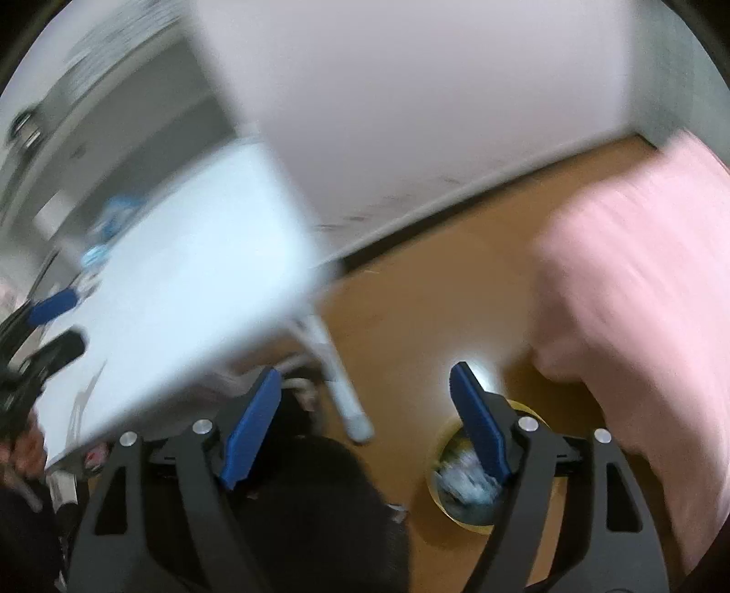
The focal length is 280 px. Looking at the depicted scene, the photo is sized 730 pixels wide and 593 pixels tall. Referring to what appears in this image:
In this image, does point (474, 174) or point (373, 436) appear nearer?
point (373, 436)

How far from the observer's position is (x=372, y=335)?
855 millimetres

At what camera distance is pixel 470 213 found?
1067 mm

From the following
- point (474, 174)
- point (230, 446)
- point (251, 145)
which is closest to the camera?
point (230, 446)

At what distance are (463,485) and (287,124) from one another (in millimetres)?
926

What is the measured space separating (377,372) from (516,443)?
737mm

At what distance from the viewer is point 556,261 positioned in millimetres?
425

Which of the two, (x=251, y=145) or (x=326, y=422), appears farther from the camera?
(x=326, y=422)

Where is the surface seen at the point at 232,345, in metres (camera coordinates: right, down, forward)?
(-0.079, 0.027, 0.149)

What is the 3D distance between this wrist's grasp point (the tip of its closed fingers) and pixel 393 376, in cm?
66.2

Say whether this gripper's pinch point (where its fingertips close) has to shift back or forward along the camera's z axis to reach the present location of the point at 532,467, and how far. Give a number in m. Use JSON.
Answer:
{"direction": "back", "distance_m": 0.078}

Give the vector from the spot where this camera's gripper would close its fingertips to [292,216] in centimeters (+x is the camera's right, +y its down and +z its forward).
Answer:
(-5.8, -9.9, 7.2)

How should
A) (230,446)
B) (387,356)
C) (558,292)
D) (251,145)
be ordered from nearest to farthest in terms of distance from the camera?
(230,446) < (251,145) < (558,292) < (387,356)

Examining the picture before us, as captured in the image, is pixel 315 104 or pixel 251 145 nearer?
pixel 251 145

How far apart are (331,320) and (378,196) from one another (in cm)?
43.2

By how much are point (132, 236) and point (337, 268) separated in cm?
69.7

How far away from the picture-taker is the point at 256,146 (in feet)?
1.18

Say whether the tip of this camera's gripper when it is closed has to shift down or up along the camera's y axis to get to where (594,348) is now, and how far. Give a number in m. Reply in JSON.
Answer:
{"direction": "down", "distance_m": 0.043}

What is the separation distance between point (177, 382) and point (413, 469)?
24.96 inches

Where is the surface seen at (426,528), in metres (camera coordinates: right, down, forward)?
(0.144, 0.562, 0.505)

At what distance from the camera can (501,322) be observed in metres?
0.76

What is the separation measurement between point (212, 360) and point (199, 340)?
19 mm

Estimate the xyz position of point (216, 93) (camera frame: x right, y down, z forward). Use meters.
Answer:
(-0.320, -0.437, 0.407)

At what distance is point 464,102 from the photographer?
694 millimetres

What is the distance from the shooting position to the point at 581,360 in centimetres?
38.0

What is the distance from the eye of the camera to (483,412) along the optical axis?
7.7 cm

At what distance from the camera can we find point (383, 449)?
25.57 inches
